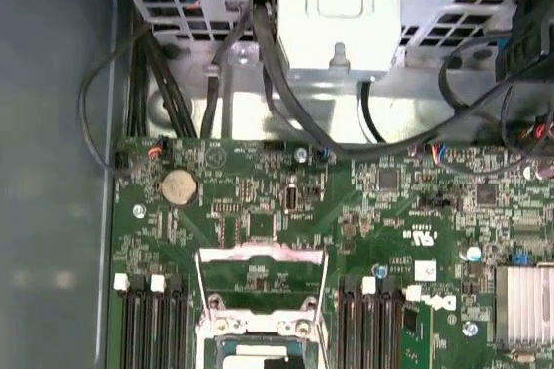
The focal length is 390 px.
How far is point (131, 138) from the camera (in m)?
0.235
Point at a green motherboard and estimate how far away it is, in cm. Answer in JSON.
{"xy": [393, 249], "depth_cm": 22.9}
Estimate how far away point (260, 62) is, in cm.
25.0
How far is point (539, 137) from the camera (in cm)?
22.4
